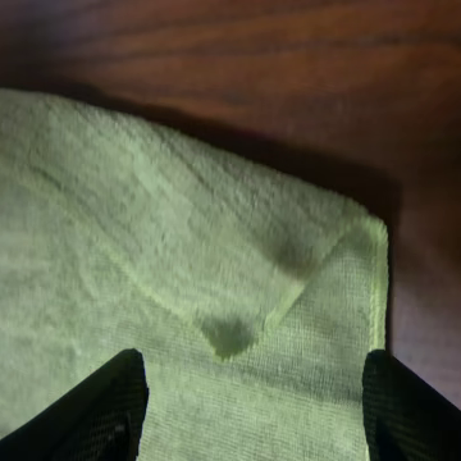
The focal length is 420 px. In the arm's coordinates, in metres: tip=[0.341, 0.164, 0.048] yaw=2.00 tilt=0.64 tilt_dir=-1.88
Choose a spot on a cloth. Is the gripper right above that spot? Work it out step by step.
Cloth: pixel (118, 241)
Spot straight below the gripper: (329, 327)
Gap right in the picture ≈ -0.093 m
Gap up in the picture ≈ 0.028 m
Picture right, in the arm's axes = (cos(yaw), sin(yaw)) = (cos(2.00), sin(2.00)) = (-0.416, 0.909)
Picture up, in the arm's axes = (-sin(yaw), cos(yaw)) = (-0.909, -0.416)
Move = gap right × picture right + gap up × picture up = -0.093 × (-0.416, 0.909) + 0.028 × (-0.909, -0.416) = (0.013, -0.096) m
Goal = tip + move = (0.341, 0.164) + (0.013, -0.096) = (0.354, 0.068) m
Length of the move = √(0.013² + (-0.096)²) = 0.097 m
Lined up (within 0.02 m)? 0.097 ≥ 0.02, so no
